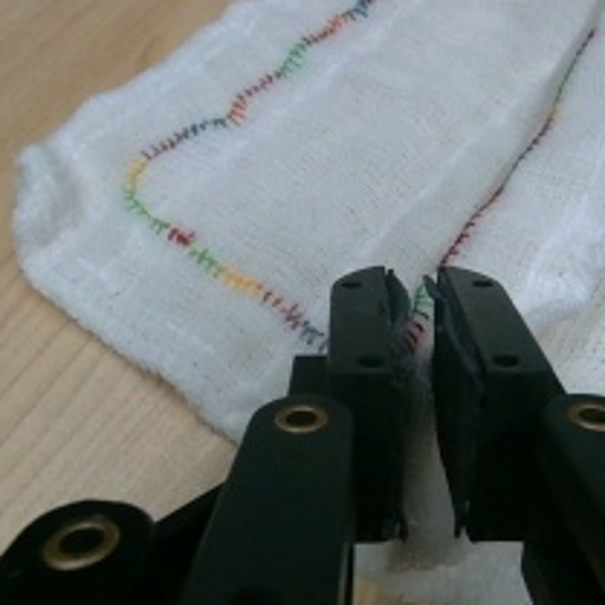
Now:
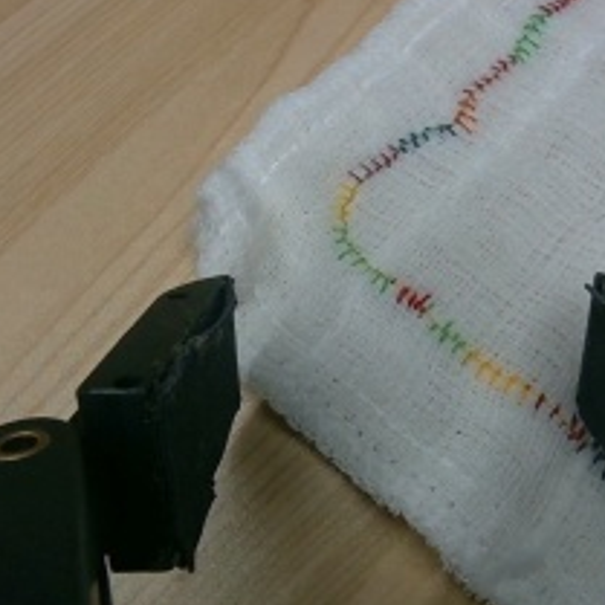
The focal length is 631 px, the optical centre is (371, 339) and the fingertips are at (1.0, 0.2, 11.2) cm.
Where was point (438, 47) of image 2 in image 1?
[222, 64]
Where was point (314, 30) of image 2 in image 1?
[144, 63]
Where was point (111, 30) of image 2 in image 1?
out of view
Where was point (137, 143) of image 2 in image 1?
[2, 180]
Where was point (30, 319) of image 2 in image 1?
out of view
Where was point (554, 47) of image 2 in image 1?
[310, 66]
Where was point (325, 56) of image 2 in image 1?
[138, 70]
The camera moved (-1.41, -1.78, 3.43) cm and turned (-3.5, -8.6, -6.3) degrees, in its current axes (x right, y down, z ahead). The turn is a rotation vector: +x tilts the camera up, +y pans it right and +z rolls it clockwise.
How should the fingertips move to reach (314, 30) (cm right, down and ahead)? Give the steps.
In image 1: (144, 63)
Lens distortion: small
Without the rotation = (144, 63) rotated by (3.5, 8.6, 6.3) degrees = (274, 9)
Shift in x = 274 − 314 = -40 px
Pixels from centre = 274 − 371 = -97 px
Depth = (focal length × move right − pixels from centre × move ahead) ÷ shift = (631 × (-1.41) − (-97) × 3.43) ÷ (-40) = (-889.71 − (-332.71)) ÷ (-40) = -557 ÷ (-40) = 13.9 cm
Right of the camera = (x − centre x) × depth ÷ focal length = (314 − 371) × 13.9 ÷ 631 = -1.3 cm
Down from the camera = (y − centre y) × depth ÷ focal length = (30 − 339) × 13.9 ÷ 631 = -6.8 cm
From the fingertips = (right, down, depth) − fingertips = (-1.3, -6.8, 13.9) − (1.0, 0.2, 11.2) = (-2.3, -7.0, 2.7) cm
Between the fingers? no
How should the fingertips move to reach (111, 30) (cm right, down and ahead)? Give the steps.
In image 1: out of view, so can't triangulate
Depth ≈ 15.1 cm
Right of the camera = (x − centre x) × depth ÷ focal length = (111 − 371) × 15.1 ÷ 631 = -6.2 cm
Down from the camera = (y − centre y) × depth ÷ focal length = (30 − 339) × 15.1 ÷ 631 = -7.4 cm
From the fingertips = (right, down, depth) − fingertips = (-6.2, -7.4, 15.1) − (1.0, 0.2, 11.2) = (-7.2, -7.6, 3.9) cm
Between the fingers? no
